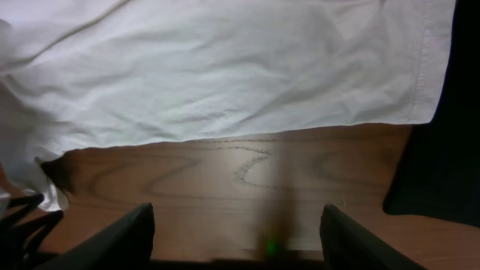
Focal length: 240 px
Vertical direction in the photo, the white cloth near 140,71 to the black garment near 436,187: down.
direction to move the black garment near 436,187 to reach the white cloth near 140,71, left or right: left
